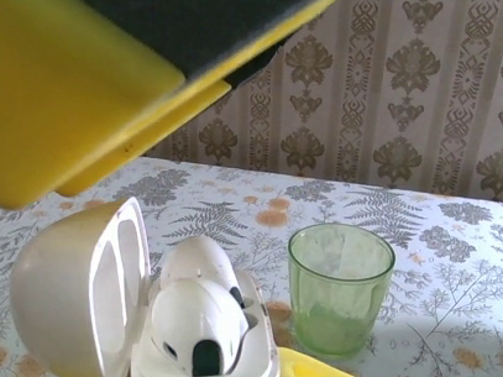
### Identify the direction, left or right, in which the charging case @ (x=82, y=287) must move to be horizontally centred in the picture. Return JSON.
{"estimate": "right"}

### in the image, relative to the charging case @ (x=82, y=287), is the pale earbud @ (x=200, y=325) left or right? Return JSON.
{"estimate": "right"}

### Looking at the gripper camera image, is the pale earbud narrower than 30 millimetres? Return JSON.
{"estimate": true}

